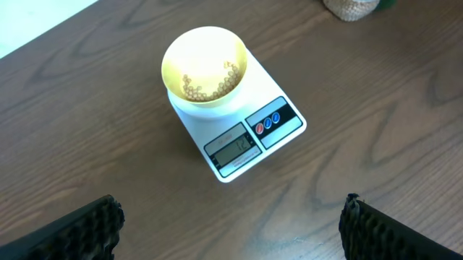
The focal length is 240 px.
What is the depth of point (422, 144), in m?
0.327
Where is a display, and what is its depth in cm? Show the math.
Position in the image: (239, 146)
Edges: (217, 161), (247, 140)
Apparent size = √((247 − 217)² + (161 − 140)²) = 37 px
True size ≈ 5.2 cm
Depth = focal length × true size ÷ apparent size = 240 × 5.2 ÷ 37 = 33.7 cm
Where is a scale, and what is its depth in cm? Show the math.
Position in the image: (240, 130)
Edges: (193, 140), (277, 84)
Apparent size = √((277 − 193)² + (140 − 84)²) = 101 px
True size ≈ 15.0 cm
Depth = focal length × true size ÷ apparent size = 240 × 15.0 ÷ 101 = 35.6 cm
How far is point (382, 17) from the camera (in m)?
0.402
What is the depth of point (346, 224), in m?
0.094
